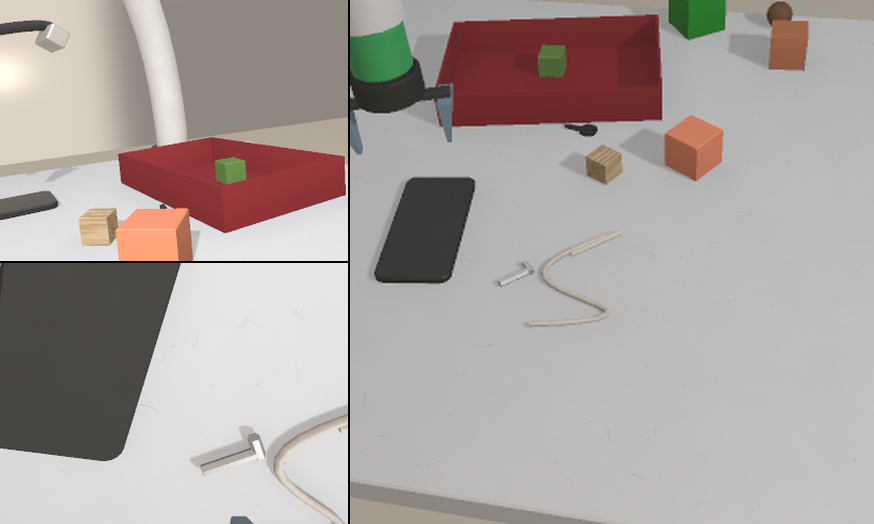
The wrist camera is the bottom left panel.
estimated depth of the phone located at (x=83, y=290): 20.5 centimeters
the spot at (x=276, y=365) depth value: 25.8 centimeters
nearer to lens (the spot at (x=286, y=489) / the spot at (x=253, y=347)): the spot at (x=253, y=347)
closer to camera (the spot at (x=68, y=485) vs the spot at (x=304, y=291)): the spot at (x=304, y=291)
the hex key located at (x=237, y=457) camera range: 28.5 centimeters
